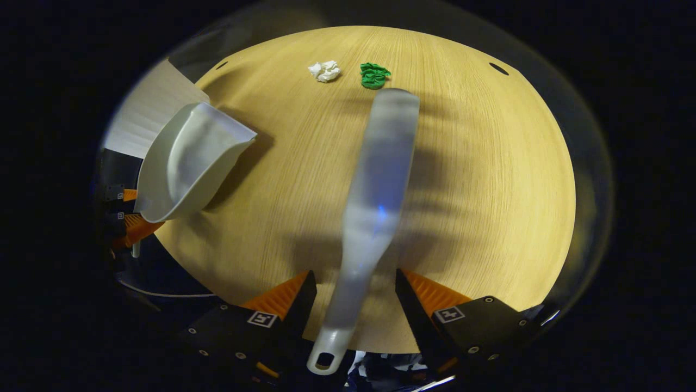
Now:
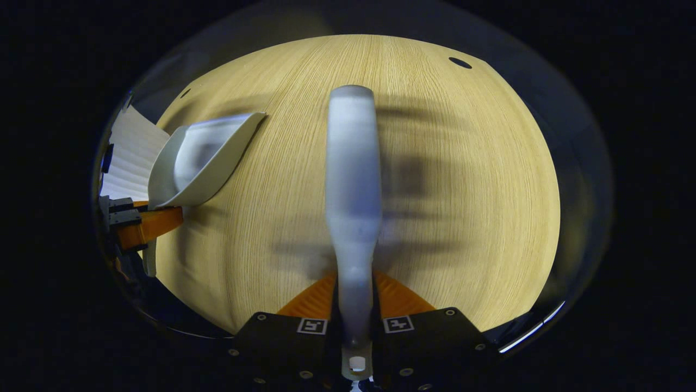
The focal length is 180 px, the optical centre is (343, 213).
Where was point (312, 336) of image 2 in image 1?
on the gripper
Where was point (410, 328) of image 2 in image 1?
on the gripper
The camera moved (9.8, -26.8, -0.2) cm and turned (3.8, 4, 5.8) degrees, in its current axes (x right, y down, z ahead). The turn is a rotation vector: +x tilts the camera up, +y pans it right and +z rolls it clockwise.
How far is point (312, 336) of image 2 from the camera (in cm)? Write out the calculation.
Match in image 1: it moves with the camera, so can't triangulate
Depth by eye ≈ 6.0 cm
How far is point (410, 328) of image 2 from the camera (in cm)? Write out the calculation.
Match in image 1: it moves with the camera, so can't triangulate
Depth by eye ≈ 6.1 cm
